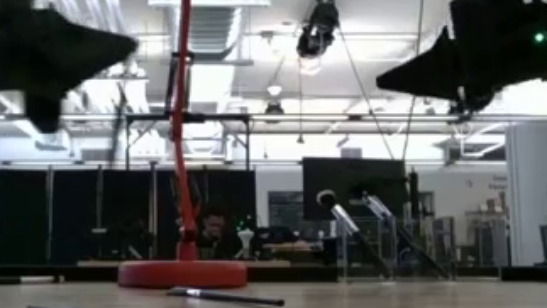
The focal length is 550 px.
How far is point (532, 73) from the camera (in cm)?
46.7
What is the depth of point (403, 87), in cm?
51.6
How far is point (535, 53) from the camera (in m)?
0.455
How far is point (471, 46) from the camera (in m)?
0.417
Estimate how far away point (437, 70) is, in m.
0.500
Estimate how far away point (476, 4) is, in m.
0.416
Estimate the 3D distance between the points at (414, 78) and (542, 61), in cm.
10.0
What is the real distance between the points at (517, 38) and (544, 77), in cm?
4.5
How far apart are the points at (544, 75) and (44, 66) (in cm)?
42.9
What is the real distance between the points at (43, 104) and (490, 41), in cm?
38.3
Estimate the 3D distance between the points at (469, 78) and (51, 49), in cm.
33.5
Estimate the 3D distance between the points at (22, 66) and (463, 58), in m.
0.345
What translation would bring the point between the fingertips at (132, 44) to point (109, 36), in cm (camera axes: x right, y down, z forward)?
-2.0, -0.4, -1.1
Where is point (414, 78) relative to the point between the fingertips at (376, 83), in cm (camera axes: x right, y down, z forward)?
2.4, 0.1, -3.0
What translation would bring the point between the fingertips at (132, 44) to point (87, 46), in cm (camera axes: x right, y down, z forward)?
-3.7, 0.7, -2.1
